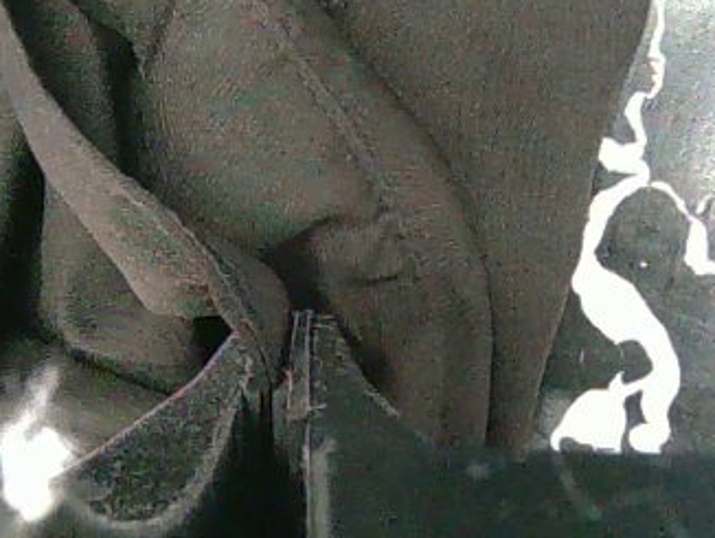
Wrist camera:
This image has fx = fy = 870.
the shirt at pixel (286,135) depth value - 167 millimeters
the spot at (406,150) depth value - 170 millimeters
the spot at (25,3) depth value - 163 millimeters
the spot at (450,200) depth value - 175 millimeters
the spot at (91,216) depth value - 163 millimeters
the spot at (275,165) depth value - 168 millimeters
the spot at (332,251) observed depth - 173 millimeters
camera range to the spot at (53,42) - 166 millimeters
